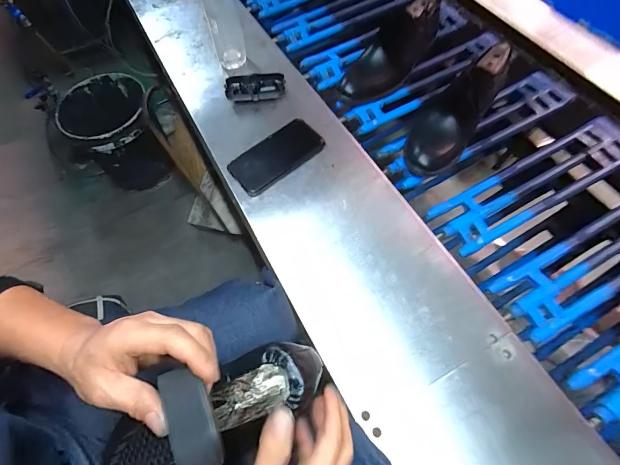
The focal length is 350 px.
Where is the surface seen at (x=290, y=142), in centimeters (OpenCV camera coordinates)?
(-3.5, -15.7, 58.8)

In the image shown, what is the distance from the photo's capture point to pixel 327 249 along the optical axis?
0.52 metres

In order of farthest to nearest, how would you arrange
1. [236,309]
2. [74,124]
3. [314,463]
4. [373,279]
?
[74,124]
[373,279]
[236,309]
[314,463]

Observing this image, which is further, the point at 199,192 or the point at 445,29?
the point at 199,192

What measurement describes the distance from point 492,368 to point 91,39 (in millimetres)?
1835

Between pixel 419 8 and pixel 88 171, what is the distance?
1.42m

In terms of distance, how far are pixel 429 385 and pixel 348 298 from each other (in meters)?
0.14

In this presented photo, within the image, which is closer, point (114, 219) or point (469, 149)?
point (469, 149)

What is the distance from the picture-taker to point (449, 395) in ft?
1.45

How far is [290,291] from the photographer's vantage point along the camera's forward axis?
1.616 feet

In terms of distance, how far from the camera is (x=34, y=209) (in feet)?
4.65

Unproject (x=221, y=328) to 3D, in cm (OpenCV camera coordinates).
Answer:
(-10.3, 11.0, 40.0)

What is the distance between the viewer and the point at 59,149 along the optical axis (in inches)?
56.00

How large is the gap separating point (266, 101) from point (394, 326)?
0.45 meters

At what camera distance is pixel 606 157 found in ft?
2.08

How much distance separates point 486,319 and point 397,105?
418 mm

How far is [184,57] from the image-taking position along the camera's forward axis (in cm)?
69.7

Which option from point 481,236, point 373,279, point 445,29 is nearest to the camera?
point 373,279

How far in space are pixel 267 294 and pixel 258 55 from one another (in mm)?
528

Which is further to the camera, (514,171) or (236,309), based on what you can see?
(514,171)

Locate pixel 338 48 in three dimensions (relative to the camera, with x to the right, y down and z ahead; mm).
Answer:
(64, -418, 760)

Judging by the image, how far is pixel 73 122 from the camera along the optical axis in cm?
124.3

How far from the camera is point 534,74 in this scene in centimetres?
71.2
